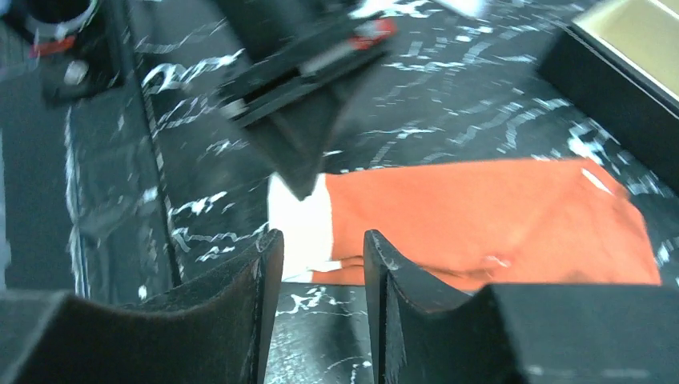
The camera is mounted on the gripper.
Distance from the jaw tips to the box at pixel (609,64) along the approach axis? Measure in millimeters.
About 133mm
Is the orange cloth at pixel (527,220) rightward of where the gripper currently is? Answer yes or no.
Yes
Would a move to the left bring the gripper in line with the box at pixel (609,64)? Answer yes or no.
No
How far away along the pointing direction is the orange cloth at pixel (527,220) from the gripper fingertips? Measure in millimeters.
About 62mm
